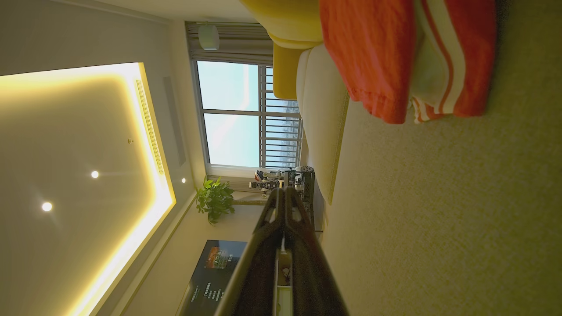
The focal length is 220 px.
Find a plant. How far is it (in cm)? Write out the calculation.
Position in the image: (215, 199)
Endpoints: (214, 182), (216, 222)
Apparent size = √((216 - 214)² + (222 - 182)²) = 40 px
Physical size ≈ 73.0 cm
Distance = focal length × physical size / apparent size = 220 × 73.0 / 40 = 401.5 cm
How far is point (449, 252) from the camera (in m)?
0.15
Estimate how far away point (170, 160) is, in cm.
366.7
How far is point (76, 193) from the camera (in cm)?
201.4
